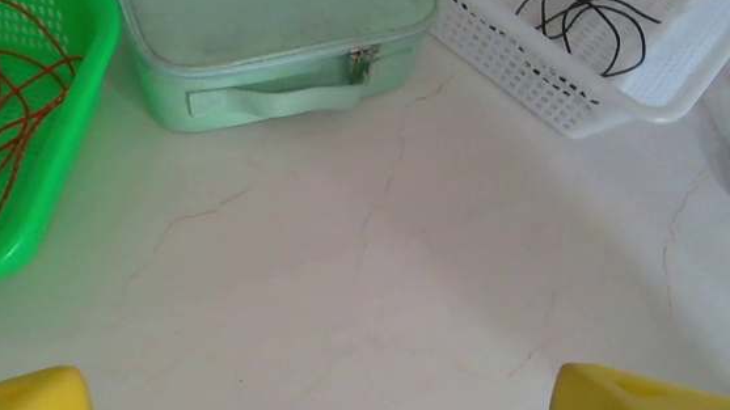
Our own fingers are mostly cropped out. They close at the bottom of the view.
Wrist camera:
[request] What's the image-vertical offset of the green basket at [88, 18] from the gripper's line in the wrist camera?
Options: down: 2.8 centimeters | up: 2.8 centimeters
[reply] up: 2.8 centimeters
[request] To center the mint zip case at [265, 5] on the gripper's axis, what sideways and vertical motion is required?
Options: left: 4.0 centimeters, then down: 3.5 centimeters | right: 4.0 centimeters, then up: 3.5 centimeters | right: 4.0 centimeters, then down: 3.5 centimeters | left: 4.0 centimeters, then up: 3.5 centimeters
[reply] left: 4.0 centimeters, then up: 3.5 centimeters
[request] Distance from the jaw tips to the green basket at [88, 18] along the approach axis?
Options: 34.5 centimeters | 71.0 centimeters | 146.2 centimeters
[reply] 34.5 centimeters
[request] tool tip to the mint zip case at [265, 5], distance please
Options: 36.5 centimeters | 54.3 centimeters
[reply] 36.5 centimeters
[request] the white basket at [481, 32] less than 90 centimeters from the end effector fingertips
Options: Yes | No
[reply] Yes
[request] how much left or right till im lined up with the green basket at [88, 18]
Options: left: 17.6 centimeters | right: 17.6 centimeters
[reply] left: 17.6 centimeters
